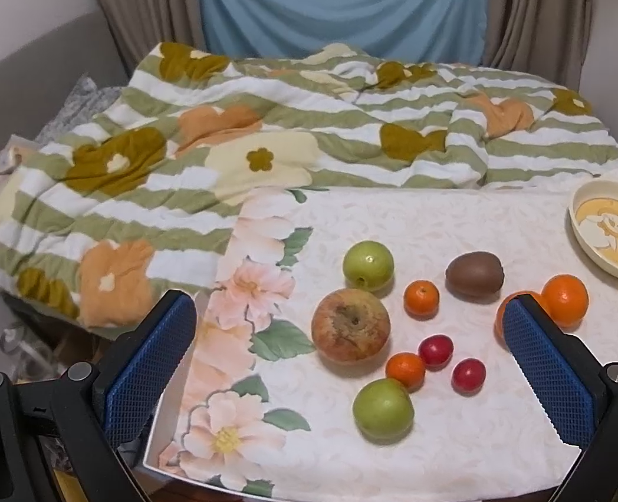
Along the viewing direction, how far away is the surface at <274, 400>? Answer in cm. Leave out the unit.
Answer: 32.6
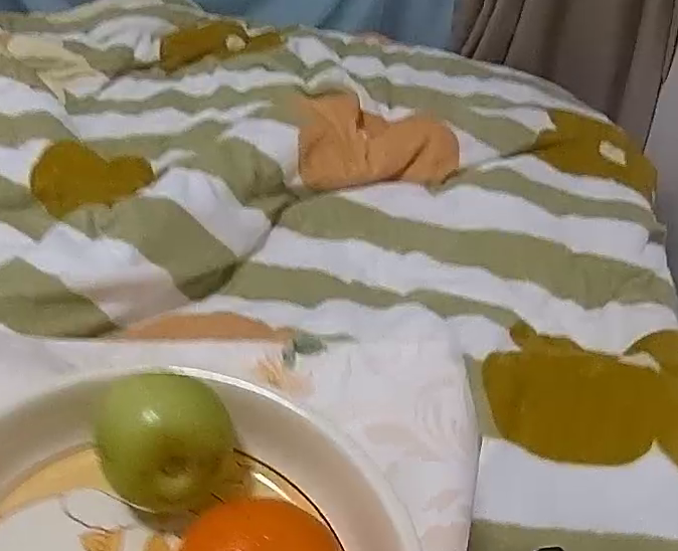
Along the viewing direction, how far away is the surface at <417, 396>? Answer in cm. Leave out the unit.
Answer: 27.7
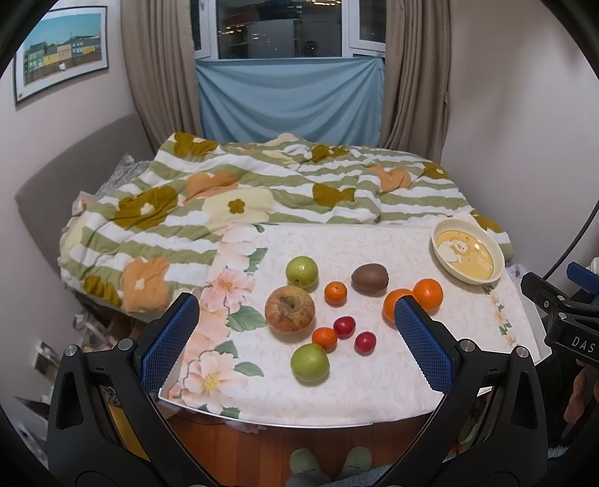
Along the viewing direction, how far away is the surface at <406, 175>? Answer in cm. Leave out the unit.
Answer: 102.6
